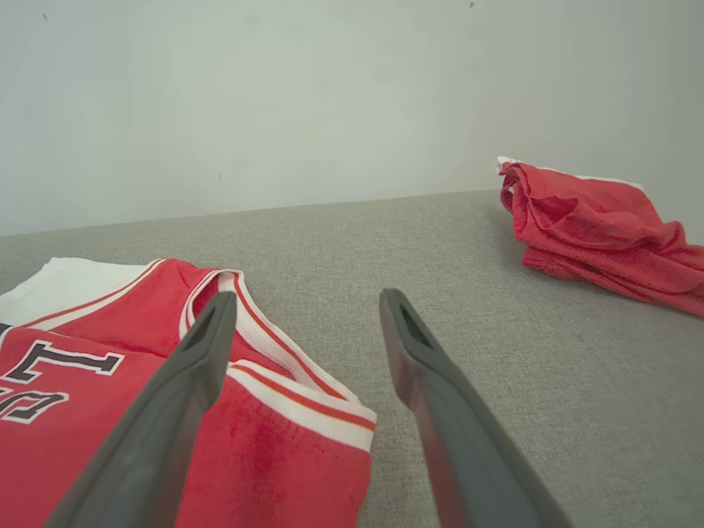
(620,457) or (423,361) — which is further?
(620,457)

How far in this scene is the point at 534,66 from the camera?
1.833ft

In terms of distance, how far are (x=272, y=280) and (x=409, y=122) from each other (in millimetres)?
395

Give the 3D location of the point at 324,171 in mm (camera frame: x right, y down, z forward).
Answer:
(-46, -149, 598)

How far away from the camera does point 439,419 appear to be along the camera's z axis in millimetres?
73

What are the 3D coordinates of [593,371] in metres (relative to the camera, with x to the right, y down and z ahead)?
(0.141, 0.063, 0.217)

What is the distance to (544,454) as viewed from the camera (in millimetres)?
174

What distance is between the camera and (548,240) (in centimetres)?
27.1

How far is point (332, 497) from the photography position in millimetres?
142

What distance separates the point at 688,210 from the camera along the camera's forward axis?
0.685 metres

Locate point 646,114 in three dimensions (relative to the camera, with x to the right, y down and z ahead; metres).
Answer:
(0.458, -0.232, 0.604)

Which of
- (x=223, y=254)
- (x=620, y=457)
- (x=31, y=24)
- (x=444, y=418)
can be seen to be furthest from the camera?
(x=31, y=24)

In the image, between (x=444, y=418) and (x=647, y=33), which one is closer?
(x=444, y=418)

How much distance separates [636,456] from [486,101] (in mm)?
526

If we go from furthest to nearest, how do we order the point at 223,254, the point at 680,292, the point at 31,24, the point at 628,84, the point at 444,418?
the point at 628,84, the point at 31,24, the point at 223,254, the point at 680,292, the point at 444,418

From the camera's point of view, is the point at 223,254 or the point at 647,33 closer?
the point at 223,254

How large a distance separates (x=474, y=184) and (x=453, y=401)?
605 mm

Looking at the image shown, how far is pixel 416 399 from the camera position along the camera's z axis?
0.270 feet

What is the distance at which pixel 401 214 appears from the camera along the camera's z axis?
1.356ft

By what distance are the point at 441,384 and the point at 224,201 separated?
1.932ft

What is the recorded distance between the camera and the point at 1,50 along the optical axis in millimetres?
469

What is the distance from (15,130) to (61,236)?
275 mm

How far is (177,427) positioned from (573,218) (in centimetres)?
27.7
